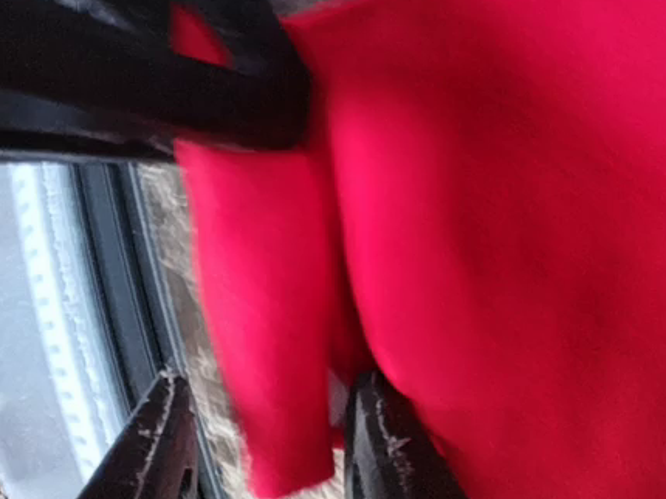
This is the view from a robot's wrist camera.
Query: What's the distance to the spot at (34, 450) from the camera position (millimeters)? Reply in plain English.
Result: Roughly 288 millimetres from the viewpoint.
Query: Any idea how far the spot at (629, 436) is from the socks at (564, 228) (millimeters)? Reply in plain English.
Result: Best guess: 28 millimetres.
Query: Tell me how far it is between the spot at (524, 290) and the spot at (488, 268). Use millimeters. Reply in plain English.
Result: My estimate is 6 millimetres.
Query: Estimate how far the spot at (296, 405) lies from the spot at (632, 262) in the physical scene. Use millimeters. Reply in plain English.
Result: Close to 53 millimetres.
Query: Give me the range from the camera to the spot at (629, 436). Use millimeters. Reply in plain English.
Result: 58 millimetres, roughly.
